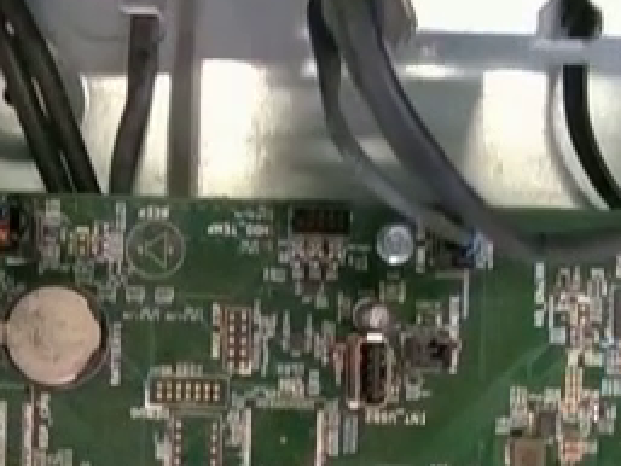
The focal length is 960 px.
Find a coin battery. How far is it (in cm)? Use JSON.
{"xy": [51, 339], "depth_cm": 19.8}
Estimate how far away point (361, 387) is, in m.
0.191
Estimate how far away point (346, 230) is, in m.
0.198
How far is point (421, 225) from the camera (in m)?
0.202
